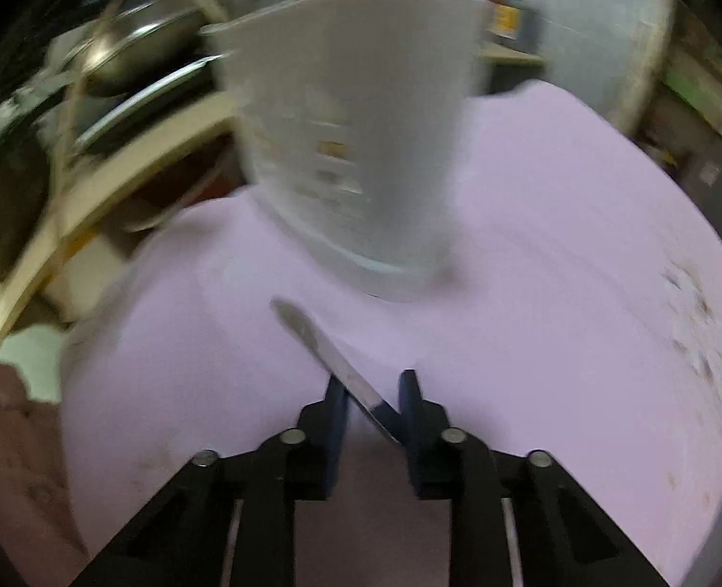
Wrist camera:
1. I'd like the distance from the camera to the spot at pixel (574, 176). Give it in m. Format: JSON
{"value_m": 0.208}
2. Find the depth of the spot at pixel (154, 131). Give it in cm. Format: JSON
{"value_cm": 31.5}
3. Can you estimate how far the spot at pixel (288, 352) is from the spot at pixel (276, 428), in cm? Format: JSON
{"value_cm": 3.7}
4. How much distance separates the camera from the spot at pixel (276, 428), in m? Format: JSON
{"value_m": 0.118}
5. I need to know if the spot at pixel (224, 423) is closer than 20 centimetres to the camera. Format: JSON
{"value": true}
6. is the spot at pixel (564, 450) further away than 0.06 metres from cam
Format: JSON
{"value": true}
